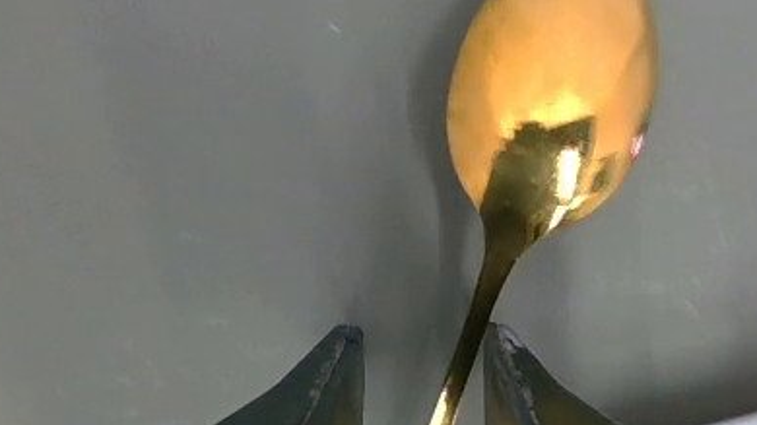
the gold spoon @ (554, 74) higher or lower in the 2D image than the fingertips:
higher
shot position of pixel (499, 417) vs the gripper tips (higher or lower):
lower
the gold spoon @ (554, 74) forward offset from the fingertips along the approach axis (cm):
1.7
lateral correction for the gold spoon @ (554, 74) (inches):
0.8 to the right
